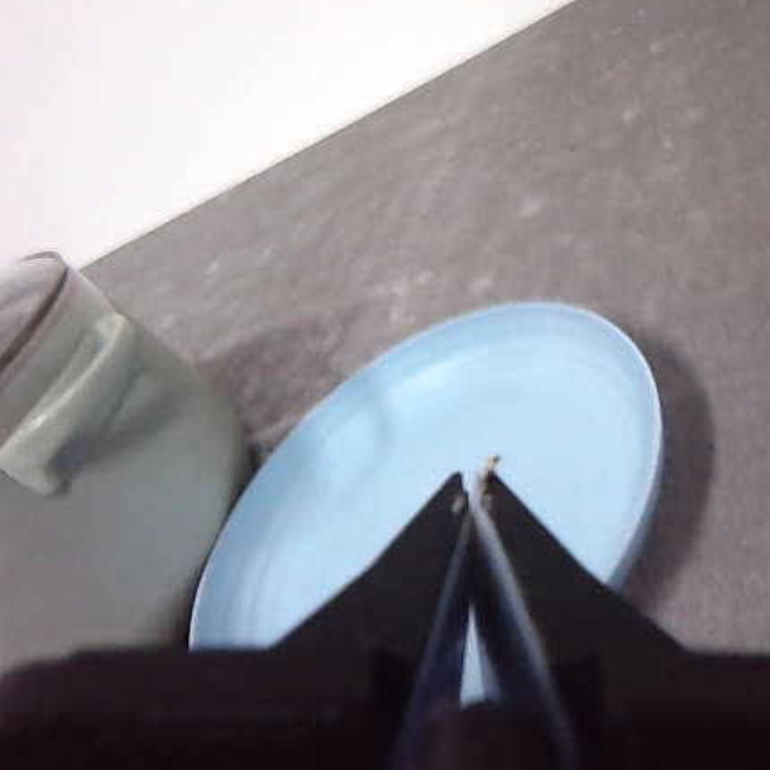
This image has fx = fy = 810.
The Euclidean distance from the gripper fingertips to the blue plate at pixel <541, 385> is 20.7 cm.
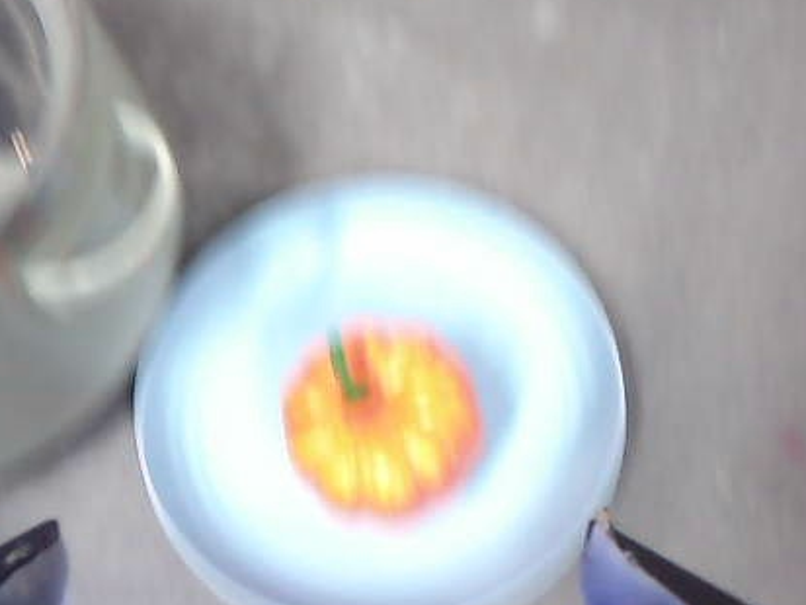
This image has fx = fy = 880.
The Euclidean distance from the gripper fingertips to the blue plate at pixel <385, 248> is 28.3 cm.
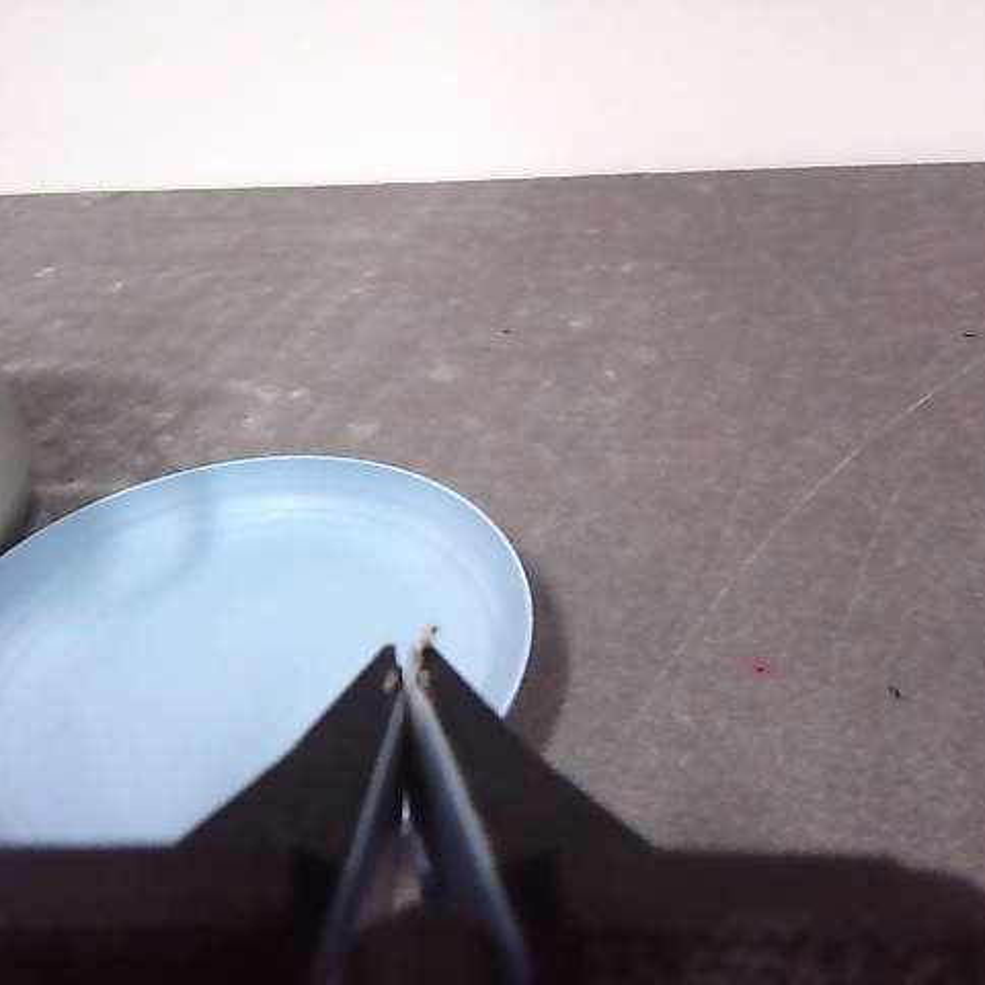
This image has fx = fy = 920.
The Euclidean distance from the gripper fingertips to the blue plate at pixel <156, 645> is 21.2 cm.
